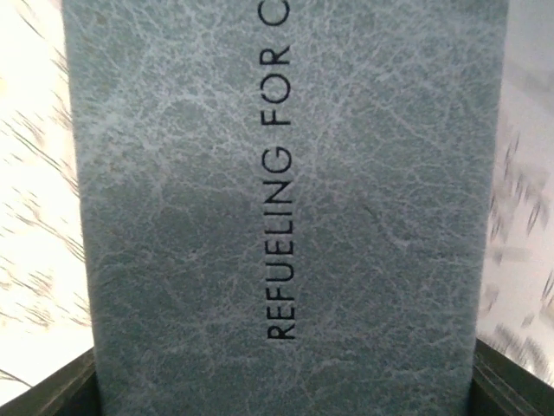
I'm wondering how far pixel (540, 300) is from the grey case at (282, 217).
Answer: Between the grey case at (282, 217) and pixel (540, 300), the distance is 9.6 centimeters.
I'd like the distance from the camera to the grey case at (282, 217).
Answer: The grey case at (282, 217) appears at a camera distance of 5.7 centimeters.
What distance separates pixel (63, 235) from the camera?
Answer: The distance from the camera to pixel (63, 235) is 11.4 centimeters.
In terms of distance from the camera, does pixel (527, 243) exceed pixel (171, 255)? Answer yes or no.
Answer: Yes.
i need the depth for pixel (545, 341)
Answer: Pixel (545, 341) is at a depth of 10.9 centimeters.
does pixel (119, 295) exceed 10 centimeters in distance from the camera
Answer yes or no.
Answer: No.
